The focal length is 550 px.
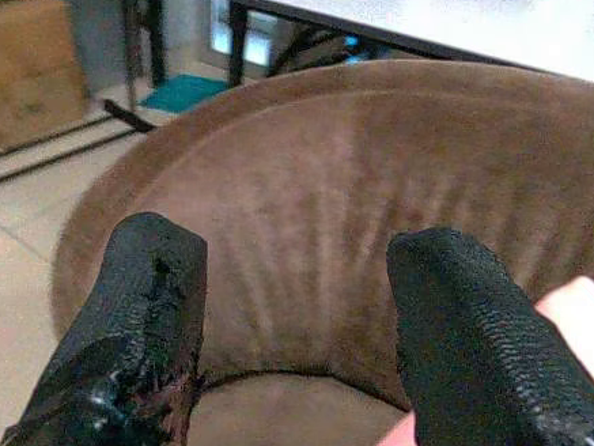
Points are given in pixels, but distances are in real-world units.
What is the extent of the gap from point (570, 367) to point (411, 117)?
0.508 m

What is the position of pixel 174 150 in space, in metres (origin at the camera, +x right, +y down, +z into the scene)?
(-0.121, -0.072, 0.537)

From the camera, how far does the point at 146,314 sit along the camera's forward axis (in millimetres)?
66

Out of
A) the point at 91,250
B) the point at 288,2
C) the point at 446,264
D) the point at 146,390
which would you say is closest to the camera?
the point at 146,390

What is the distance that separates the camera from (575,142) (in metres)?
0.508

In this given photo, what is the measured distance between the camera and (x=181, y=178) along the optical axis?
0.531 m

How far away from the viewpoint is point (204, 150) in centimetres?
54.1

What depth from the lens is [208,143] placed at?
543 mm

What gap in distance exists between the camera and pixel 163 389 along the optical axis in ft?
0.203

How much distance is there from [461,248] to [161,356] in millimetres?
50

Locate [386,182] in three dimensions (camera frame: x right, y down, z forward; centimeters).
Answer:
(8.9, -4.0, 55.4)

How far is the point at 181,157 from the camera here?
53.5cm

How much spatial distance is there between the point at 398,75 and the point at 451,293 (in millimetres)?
530

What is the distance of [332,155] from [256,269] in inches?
5.52

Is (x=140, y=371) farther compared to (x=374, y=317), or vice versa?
(x=374, y=317)

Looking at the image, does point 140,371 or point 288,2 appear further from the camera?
point 288,2

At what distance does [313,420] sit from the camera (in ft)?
2.018

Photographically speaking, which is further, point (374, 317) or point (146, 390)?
point (374, 317)

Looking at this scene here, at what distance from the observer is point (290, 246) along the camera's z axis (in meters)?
0.572

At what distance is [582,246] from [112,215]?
423 millimetres

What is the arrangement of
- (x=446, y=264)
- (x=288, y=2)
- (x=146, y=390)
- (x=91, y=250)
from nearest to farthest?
(x=146, y=390) < (x=446, y=264) < (x=91, y=250) < (x=288, y=2)

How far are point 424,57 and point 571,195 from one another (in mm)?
247

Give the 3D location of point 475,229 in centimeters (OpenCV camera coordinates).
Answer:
(16.7, 0.5, 53.2)
